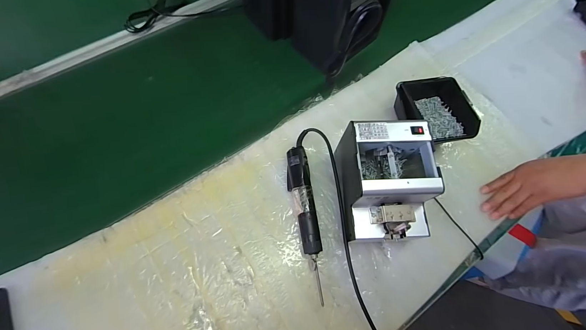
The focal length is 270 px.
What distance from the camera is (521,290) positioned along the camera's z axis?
92.4cm

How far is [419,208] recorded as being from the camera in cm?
44.4

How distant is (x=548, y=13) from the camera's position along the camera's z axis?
29.44 inches

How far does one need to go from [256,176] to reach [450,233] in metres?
0.390

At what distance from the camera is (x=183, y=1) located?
2.332ft

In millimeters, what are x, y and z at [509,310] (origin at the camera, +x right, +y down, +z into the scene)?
(907, 612, 1117)

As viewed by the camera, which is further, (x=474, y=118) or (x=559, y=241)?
(x=559, y=241)

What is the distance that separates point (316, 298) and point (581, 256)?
2.280 ft

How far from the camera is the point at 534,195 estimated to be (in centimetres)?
48.4

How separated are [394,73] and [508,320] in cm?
117.5

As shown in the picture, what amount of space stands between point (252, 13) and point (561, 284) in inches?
44.30

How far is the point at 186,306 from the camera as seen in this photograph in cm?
44.3

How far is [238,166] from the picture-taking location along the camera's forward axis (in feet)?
1.747

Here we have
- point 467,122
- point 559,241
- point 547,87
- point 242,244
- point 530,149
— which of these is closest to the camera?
point 242,244

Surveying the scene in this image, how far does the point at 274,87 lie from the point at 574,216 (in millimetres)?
891

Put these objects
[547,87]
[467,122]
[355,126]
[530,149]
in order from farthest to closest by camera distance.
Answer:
[547,87], [530,149], [467,122], [355,126]

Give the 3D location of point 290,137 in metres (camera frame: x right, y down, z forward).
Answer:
(-0.005, -0.058, 0.561)

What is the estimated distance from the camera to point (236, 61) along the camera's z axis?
0.654m

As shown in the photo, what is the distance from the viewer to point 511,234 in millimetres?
809

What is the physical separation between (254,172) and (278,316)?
258mm

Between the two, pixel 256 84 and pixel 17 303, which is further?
pixel 256 84

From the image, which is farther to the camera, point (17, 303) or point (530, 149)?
point (530, 149)

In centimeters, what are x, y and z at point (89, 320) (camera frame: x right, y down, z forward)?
(-32.7, 25.1, 42.8)
